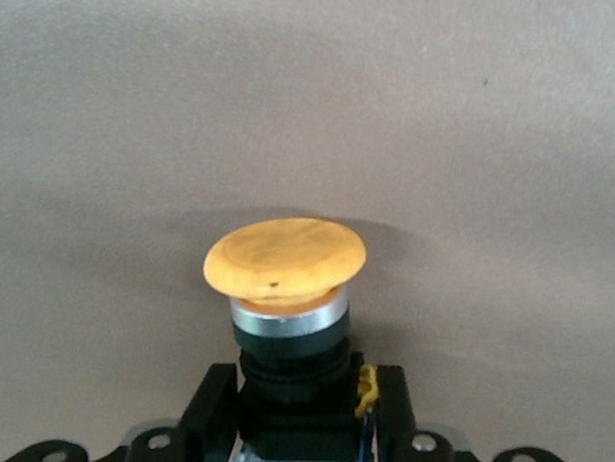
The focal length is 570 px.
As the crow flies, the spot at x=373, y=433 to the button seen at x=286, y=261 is 5.5 cm.
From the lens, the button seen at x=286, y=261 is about 13.0 cm away.
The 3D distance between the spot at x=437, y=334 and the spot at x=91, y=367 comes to 11.0 cm.
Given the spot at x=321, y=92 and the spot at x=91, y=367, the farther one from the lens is the spot at x=91, y=367.
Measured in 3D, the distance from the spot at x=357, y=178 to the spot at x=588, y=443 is 10.9 cm.
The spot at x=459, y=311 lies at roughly 16.4 cm from the camera.
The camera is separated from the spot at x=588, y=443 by 17.2 cm.
